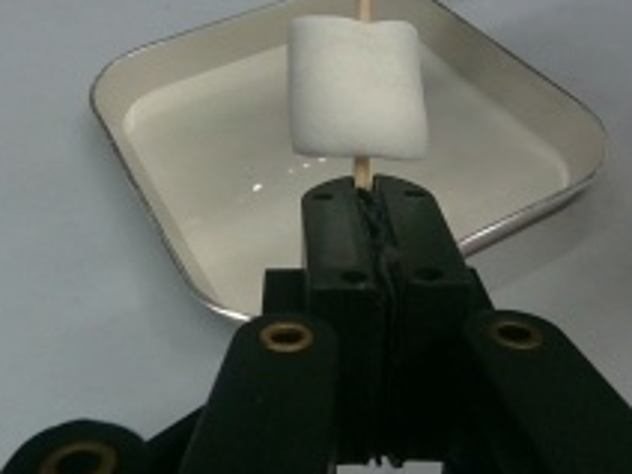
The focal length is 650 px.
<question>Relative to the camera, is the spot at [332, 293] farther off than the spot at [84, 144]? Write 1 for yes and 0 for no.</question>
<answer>0</answer>
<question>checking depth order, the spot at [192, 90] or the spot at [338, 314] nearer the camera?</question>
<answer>spot at [338, 314]</answer>
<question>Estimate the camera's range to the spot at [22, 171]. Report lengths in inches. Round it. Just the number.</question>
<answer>9</answer>
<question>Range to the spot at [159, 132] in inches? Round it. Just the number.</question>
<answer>10</answer>
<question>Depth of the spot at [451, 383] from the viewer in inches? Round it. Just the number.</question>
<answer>3</answer>
